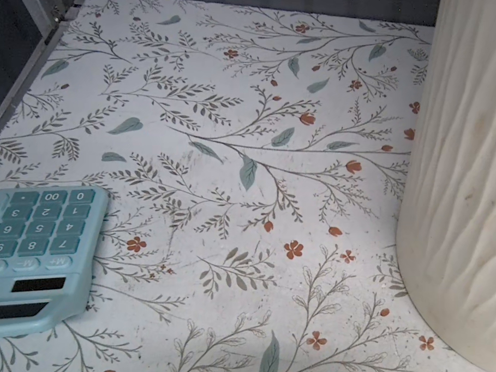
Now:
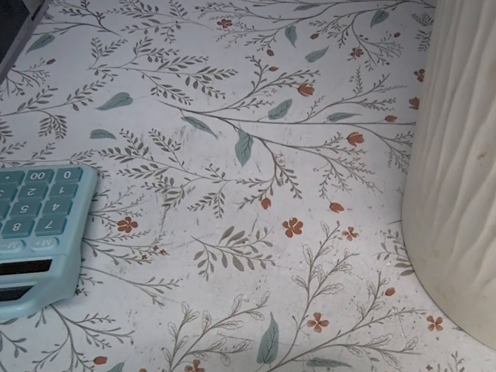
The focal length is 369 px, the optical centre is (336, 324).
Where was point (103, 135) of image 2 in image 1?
[114, 158]
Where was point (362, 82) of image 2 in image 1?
[360, 112]
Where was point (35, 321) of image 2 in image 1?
[47, 335]
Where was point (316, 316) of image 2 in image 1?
[315, 334]
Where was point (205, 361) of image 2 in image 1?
out of view
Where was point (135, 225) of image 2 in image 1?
[143, 244]
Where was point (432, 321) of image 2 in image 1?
[424, 341]
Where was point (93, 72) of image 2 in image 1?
[105, 97]
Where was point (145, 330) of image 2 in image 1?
[153, 346]
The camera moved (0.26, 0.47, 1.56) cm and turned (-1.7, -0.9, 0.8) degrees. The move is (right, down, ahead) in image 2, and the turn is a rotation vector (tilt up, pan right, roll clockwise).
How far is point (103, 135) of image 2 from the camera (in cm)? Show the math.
Same point in image 1: (114, 158)
Lens distortion: small, but non-square pixels can throw off triangulation
Estimated depth ≈ 32.0 cm
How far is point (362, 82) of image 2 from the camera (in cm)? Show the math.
Same point in image 1: (360, 112)
Lens distortion: small, but non-square pixels can throw off triangulation
Estimated depth ≈ 35.8 cm
